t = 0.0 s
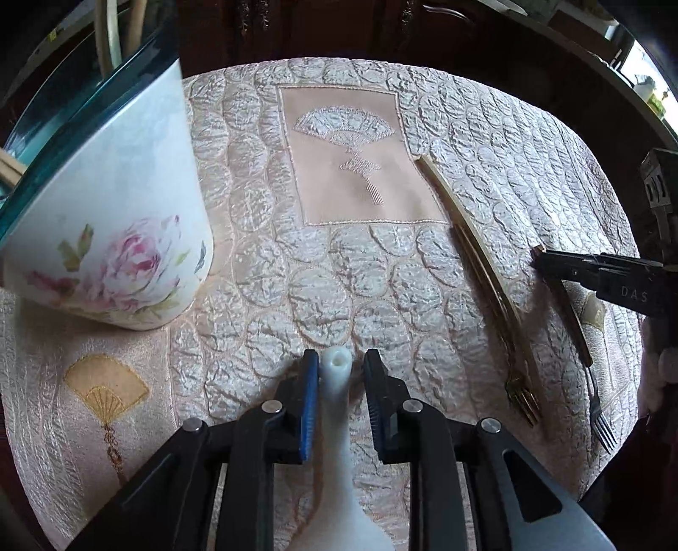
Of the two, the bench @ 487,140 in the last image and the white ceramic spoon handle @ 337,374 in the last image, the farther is the bench.
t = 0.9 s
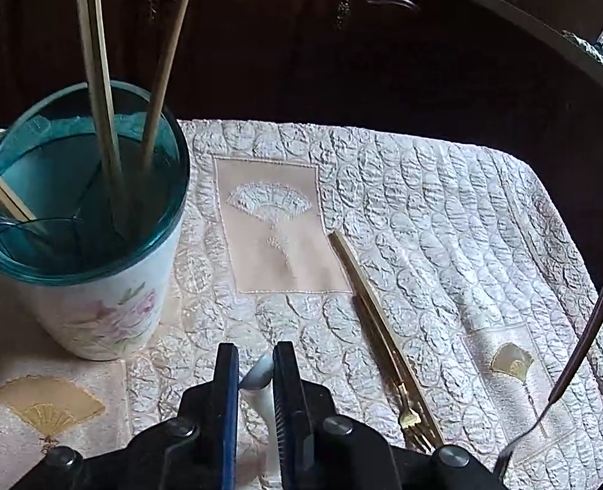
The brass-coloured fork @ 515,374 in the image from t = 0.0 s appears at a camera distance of 13 centimeters.
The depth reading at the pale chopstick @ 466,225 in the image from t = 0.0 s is 16 centimeters.
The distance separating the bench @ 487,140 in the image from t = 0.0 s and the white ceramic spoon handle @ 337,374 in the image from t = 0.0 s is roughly 26 centimeters.
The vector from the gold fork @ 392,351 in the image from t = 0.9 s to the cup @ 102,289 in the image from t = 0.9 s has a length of 22 centimeters.
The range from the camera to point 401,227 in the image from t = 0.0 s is 16 centimeters.
